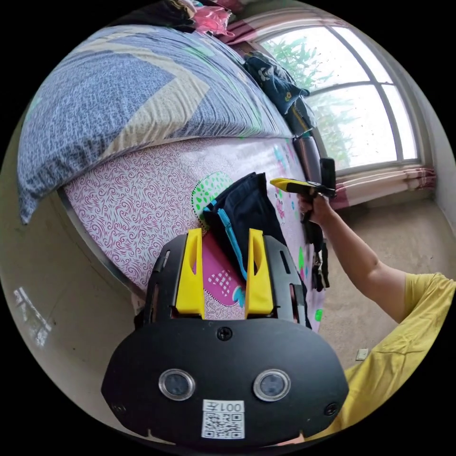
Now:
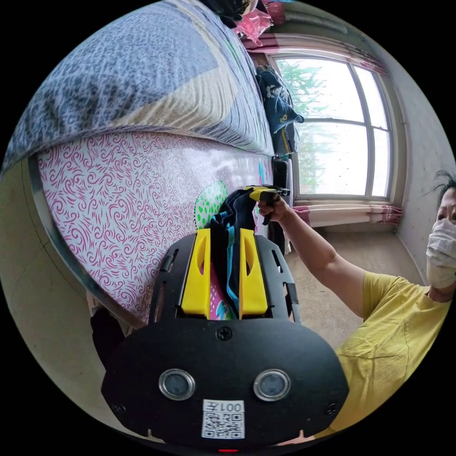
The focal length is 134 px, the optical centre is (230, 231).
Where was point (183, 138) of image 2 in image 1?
[169, 146]
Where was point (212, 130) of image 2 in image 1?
[187, 131]
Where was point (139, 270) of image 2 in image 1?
[142, 251]
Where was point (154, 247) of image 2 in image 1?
[154, 233]
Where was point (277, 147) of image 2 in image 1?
[294, 127]
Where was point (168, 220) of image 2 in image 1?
[165, 212]
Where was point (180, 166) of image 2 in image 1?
[170, 168]
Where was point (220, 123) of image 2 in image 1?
[188, 123]
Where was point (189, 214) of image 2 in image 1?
[186, 205]
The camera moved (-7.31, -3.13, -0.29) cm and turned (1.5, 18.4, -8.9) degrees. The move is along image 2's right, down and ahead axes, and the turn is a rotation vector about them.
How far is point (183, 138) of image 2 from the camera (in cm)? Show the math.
In image 1: (169, 146)
Lens distortion: too large to triangulate
Depth by eye ~ 16.5 cm
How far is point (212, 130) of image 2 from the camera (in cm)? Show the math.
In image 1: (187, 131)
Lens distortion: too large to triangulate
Depth by eye ~ 15.8 cm
